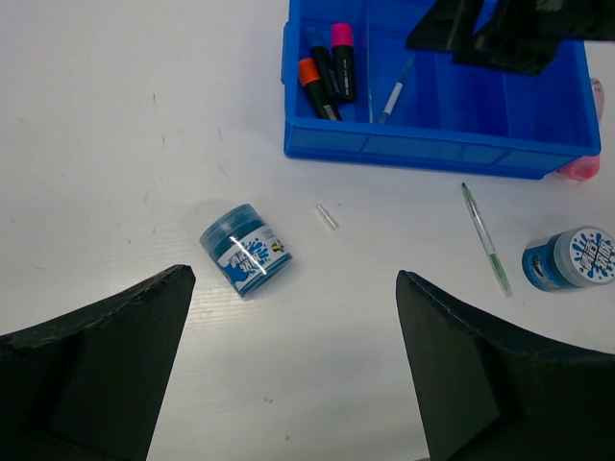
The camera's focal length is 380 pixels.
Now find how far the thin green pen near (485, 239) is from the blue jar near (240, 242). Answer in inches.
Estimated: 11.6 in.
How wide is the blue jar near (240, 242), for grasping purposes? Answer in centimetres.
Maybe 6.2 cm.
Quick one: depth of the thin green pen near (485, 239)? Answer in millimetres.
Somewhere near 451 mm.
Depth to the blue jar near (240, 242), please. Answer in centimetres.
34.7 cm, roughly.
